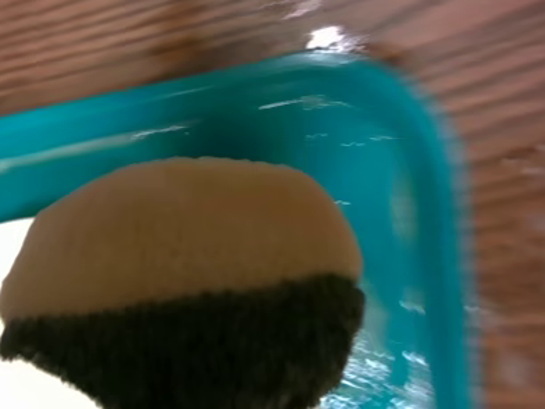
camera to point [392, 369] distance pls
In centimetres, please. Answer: Approx. 18.5 cm.
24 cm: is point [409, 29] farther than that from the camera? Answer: No.
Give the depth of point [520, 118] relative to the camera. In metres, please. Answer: Approx. 0.163 m.
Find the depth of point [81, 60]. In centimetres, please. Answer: Approx. 15.6 cm.
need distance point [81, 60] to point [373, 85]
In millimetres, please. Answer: Approx. 103 mm.
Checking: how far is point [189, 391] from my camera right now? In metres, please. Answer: Approx. 0.063 m.
